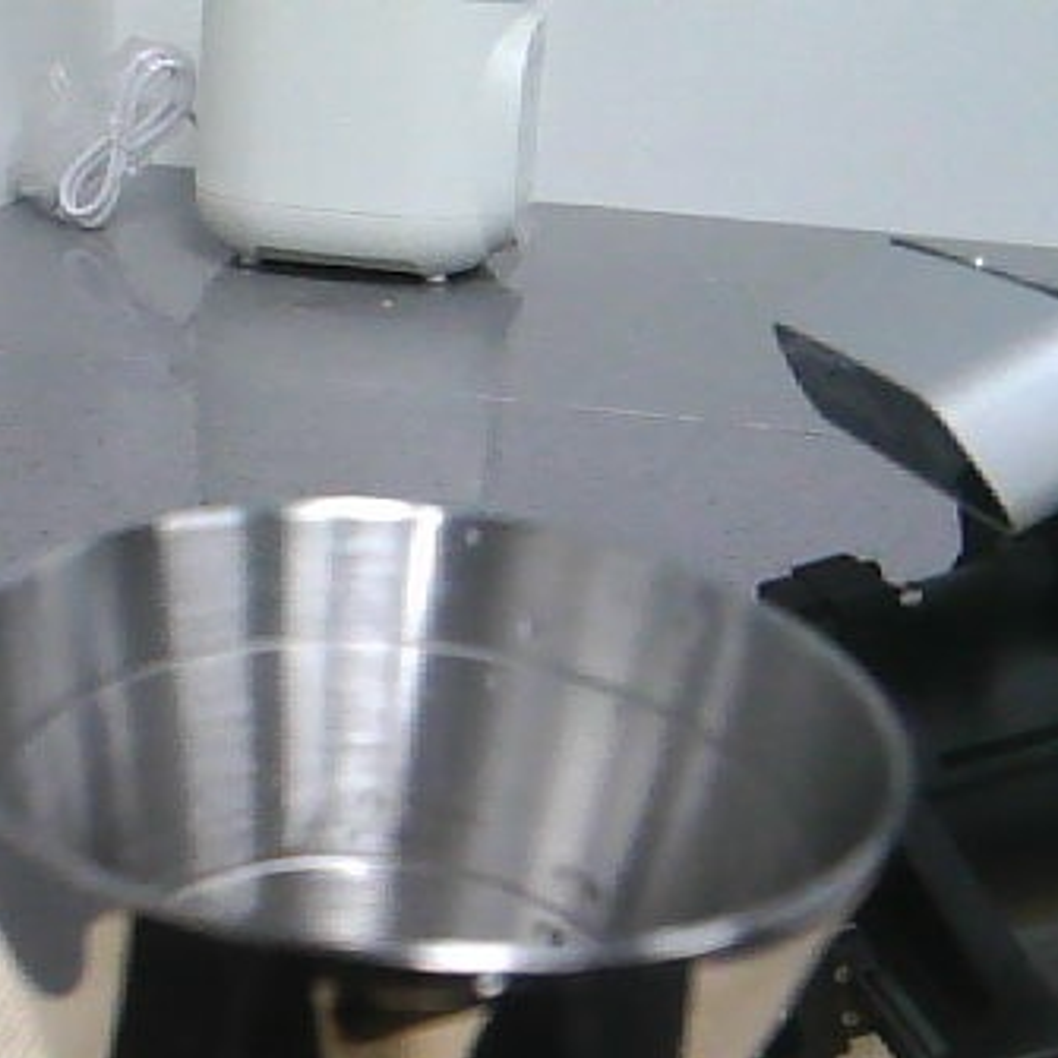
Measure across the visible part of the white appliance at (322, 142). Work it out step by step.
Actual size ~ 20.6 cm
Edge pixels: (197, 142), (532, 142)
Size in pixels = 532 - 197 = 335 px
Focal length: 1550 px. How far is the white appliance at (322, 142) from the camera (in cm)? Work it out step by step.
Distance = focal length * actual size / size in pixels = 1550 * 20.6 / 335 = 95.3 cm
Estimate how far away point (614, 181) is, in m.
1.256
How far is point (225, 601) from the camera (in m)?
0.106
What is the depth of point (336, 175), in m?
0.930
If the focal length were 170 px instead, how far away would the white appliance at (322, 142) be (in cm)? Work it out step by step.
Distance = focal length * actual size / size in pixels = 170 * 20.6 / 335 = 10.5 cm
